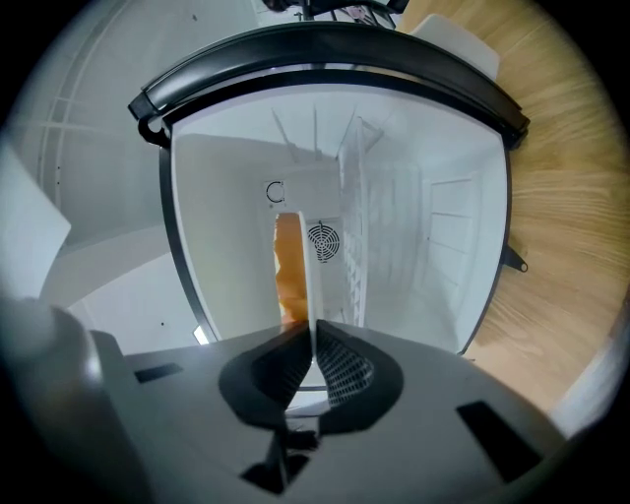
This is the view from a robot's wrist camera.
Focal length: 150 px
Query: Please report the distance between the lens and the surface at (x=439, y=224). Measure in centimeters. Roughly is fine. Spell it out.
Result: twenty-six centimetres
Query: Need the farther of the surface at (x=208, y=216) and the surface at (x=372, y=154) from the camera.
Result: the surface at (x=372, y=154)
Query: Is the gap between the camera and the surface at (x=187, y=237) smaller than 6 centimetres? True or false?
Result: false
